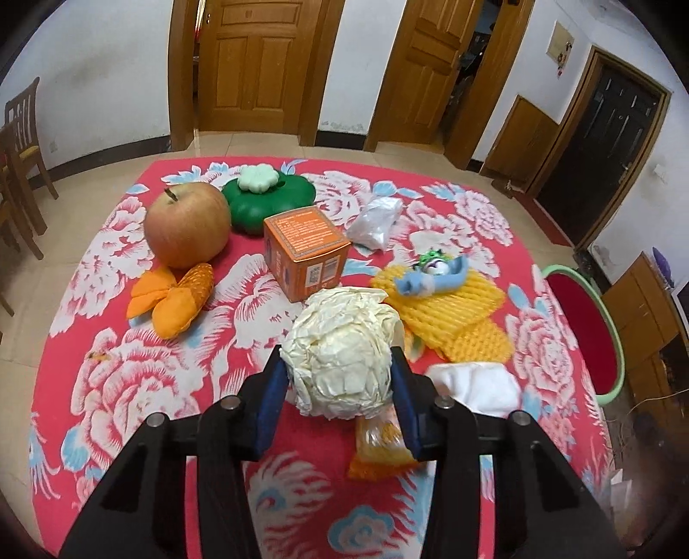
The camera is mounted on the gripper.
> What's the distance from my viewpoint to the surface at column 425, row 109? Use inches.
73.4 inches.
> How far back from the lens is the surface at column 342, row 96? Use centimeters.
137.5 centimeters.
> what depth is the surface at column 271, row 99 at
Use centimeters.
147.3 centimeters.
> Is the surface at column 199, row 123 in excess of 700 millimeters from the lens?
Yes.
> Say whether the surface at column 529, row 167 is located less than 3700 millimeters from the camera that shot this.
Yes.
